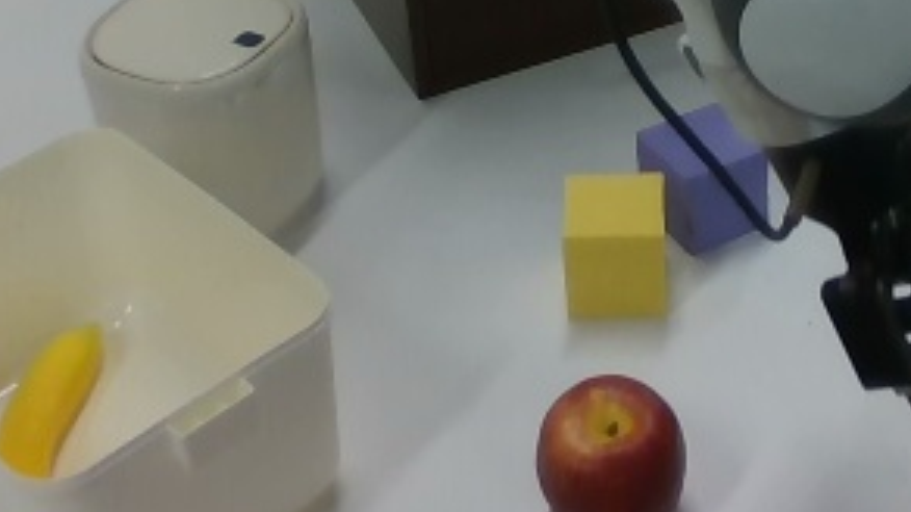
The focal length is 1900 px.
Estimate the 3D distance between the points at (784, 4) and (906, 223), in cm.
24.3
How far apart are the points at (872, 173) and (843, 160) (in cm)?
1.5
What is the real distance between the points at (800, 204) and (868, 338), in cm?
6.9
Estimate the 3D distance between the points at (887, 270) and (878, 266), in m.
0.005
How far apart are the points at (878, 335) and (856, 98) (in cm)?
20.1
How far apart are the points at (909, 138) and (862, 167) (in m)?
0.027
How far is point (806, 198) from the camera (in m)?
0.886
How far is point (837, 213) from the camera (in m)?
0.879
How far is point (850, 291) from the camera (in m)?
0.865
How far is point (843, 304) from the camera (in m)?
0.868
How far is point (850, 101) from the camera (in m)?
0.712
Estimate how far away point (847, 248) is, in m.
0.889
